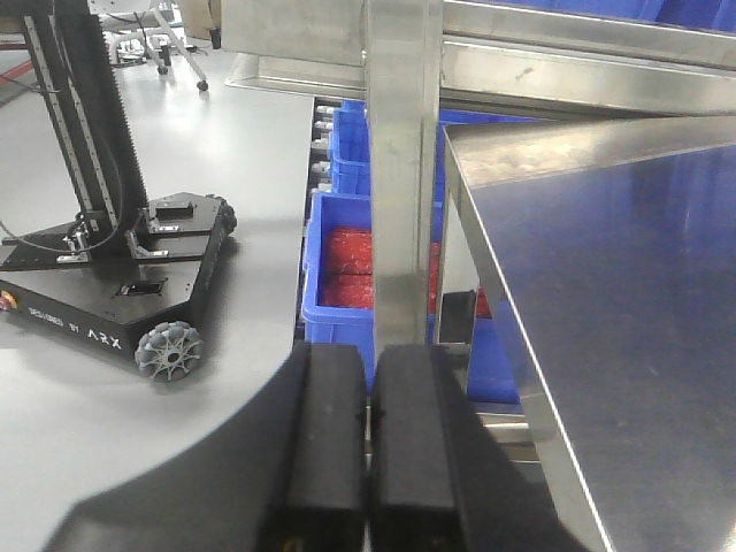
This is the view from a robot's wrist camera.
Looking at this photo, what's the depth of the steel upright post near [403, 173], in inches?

about 21.0 in

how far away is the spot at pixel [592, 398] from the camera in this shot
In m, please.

about 0.258 m

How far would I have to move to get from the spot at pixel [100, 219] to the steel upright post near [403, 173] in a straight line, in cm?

about 102.4 cm

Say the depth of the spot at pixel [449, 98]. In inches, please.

about 20.6 in

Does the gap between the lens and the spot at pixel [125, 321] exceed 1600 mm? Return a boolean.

false

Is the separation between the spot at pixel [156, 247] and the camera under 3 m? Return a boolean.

true

